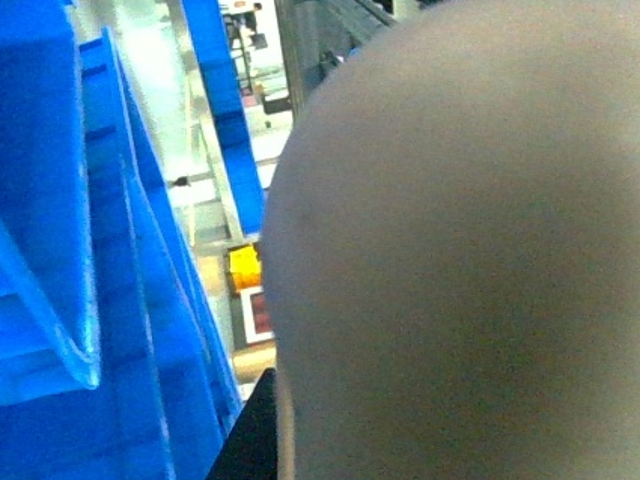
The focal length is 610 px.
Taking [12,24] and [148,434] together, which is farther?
[12,24]

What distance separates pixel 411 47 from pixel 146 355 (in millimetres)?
348

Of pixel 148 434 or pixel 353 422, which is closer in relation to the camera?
pixel 353 422

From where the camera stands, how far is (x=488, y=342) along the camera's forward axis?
56 millimetres

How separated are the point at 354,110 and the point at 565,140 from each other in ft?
0.066

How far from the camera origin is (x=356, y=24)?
81.0 cm

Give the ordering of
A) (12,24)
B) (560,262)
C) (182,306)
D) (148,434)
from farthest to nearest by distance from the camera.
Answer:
(182,306)
(12,24)
(148,434)
(560,262)

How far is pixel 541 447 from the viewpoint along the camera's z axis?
0.189 feet

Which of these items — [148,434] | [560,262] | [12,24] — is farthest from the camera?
[12,24]

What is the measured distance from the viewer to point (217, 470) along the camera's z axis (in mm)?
78

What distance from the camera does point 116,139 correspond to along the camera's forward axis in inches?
24.38

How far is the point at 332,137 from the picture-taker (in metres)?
0.063

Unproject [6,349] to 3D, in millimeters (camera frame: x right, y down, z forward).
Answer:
(-95, 33, 177)

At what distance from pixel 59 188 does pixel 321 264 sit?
0.920 feet

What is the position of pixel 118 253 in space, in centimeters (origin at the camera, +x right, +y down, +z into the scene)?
(-15.7, 1.1, 46.3)

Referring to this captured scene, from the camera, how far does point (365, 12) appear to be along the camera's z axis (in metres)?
0.790

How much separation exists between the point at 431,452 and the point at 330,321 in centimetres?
1.6

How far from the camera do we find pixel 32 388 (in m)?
0.202

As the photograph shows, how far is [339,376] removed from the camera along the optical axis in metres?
0.064

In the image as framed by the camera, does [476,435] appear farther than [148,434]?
No

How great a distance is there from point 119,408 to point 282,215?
1.044ft

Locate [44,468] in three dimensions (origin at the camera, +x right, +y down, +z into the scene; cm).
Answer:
(-15.2, 12.7, 32.2)
